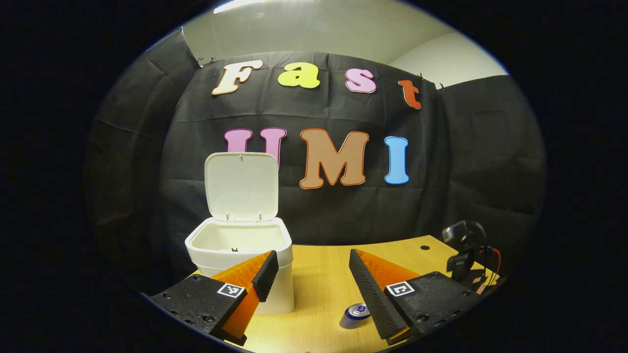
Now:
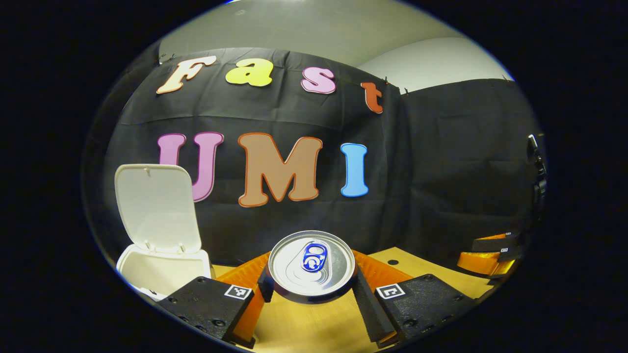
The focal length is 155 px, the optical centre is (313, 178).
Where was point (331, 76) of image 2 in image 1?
[371, 76]
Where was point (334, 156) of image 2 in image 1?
[379, 147]
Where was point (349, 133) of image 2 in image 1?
[391, 127]
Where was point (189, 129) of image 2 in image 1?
[254, 125]
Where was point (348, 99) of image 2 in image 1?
[388, 96]
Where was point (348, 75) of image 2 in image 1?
[385, 73]
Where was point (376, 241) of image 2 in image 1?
[413, 227]
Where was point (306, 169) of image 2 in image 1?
[356, 159]
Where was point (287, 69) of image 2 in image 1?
[330, 72]
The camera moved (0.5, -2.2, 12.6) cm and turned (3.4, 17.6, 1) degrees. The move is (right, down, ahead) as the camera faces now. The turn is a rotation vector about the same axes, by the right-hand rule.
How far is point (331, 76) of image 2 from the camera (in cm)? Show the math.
Same point in image 1: (371, 76)
Lens distortion: too large to triangulate
Depth by eye ≈ 66.3 cm
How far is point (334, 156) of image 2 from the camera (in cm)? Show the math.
Same point in image 1: (379, 147)
Lens distortion: small
With the camera's turn undone = (379, 147) rotated by (-3.4, -17.6, -1) degrees = (327, 158)
Parallax in x = 327 − 334 = -7 px, too small to triangulate
Depth by eye ≈ 68.4 cm
